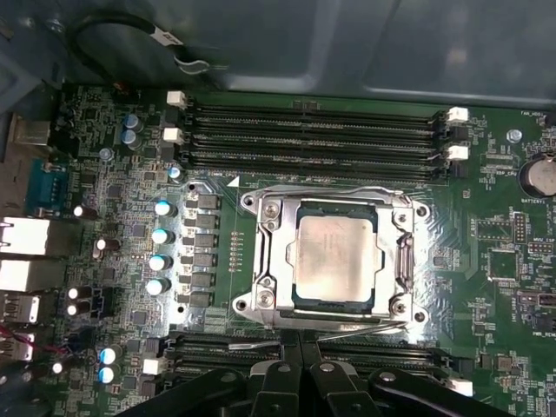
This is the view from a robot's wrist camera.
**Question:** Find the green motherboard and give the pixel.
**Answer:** (113,261)

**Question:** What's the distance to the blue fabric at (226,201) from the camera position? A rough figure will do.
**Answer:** Not in view

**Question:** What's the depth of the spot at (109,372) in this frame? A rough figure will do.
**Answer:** 171 mm

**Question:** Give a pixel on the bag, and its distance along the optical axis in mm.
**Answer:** Not visible

